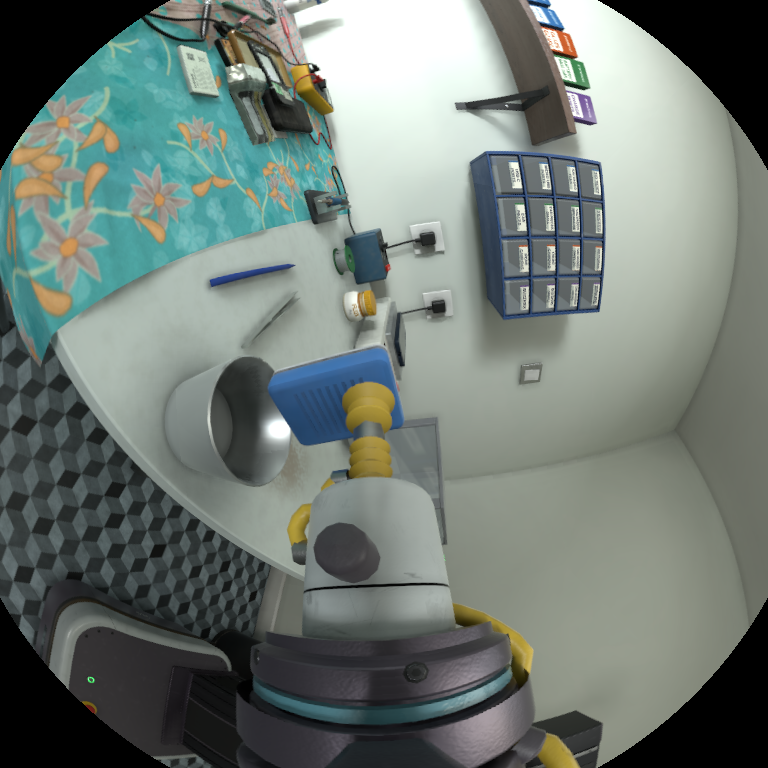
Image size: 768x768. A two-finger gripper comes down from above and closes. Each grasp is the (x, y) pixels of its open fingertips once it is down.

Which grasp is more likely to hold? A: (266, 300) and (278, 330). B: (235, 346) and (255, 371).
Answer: A

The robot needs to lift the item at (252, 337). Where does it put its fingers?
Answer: [[265, 303], [277, 330]]

